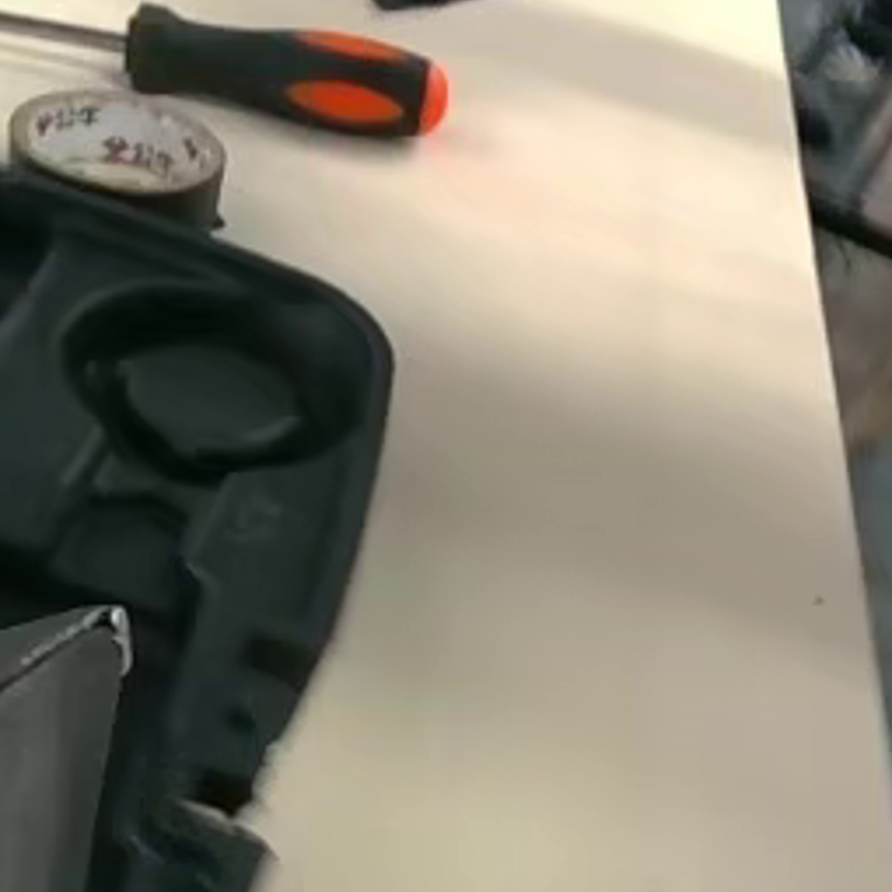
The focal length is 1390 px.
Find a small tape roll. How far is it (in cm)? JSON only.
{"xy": [113, 145], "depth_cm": 31.9}
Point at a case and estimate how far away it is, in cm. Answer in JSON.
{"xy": [5, 407], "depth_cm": 23.6}
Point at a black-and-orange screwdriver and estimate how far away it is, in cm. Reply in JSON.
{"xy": [323, 78], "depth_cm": 37.2}
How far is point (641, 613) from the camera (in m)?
0.27
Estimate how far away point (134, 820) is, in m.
0.18
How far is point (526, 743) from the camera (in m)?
0.24
